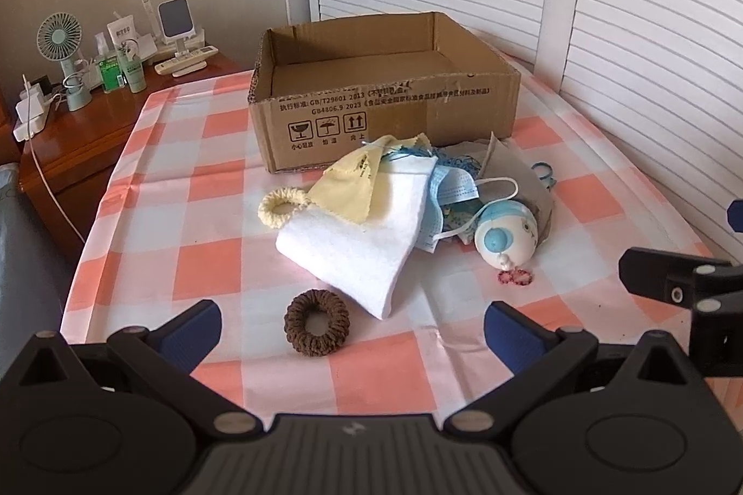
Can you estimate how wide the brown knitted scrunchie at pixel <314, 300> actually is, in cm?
~3.9 centimeters
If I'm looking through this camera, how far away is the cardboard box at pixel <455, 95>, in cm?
~34.0 centimeters
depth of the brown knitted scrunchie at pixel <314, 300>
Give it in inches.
~9.9 inches
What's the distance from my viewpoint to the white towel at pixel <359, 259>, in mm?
~250 millimeters
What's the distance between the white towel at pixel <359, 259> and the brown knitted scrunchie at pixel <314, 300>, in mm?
~39 millimeters
